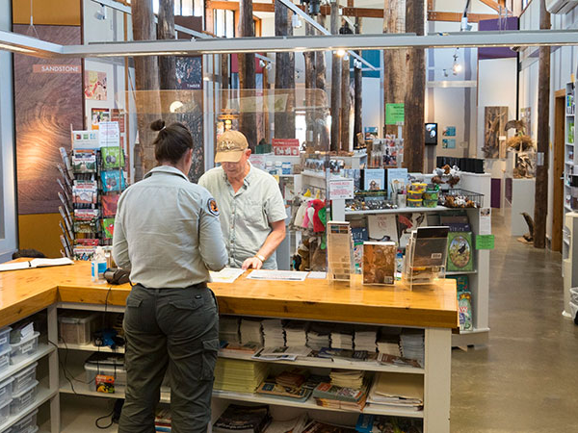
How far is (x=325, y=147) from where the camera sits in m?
6.60

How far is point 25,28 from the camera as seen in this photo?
9.19m

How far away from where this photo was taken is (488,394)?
543cm

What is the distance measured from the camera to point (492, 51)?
21.9 m

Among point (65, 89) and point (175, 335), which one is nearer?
point (175, 335)

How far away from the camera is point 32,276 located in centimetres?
423

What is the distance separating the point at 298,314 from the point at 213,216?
0.69 m

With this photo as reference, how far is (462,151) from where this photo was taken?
80.3 feet

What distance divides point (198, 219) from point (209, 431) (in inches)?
48.8

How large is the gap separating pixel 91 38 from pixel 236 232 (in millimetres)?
6278

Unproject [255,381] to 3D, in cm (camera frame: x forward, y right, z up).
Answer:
(380, -18, -87)

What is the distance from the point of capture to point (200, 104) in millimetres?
6523

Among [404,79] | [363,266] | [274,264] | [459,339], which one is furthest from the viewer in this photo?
[404,79]

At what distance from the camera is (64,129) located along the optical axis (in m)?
9.53

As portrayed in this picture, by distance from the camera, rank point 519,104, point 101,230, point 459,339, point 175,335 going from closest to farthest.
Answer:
point 175,335
point 459,339
point 101,230
point 519,104

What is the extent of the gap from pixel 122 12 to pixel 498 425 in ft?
28.0

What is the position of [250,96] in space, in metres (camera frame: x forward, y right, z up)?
(6.38, -0.34, 1.06)

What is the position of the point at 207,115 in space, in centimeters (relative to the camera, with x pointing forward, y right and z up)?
(648, -73, 91)

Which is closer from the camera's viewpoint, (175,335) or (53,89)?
(175,335)

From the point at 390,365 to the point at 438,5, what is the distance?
941 inches

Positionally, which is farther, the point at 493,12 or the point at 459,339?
the point at 493,12

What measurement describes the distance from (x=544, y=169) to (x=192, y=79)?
6787 mm

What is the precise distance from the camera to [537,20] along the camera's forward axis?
597 inches
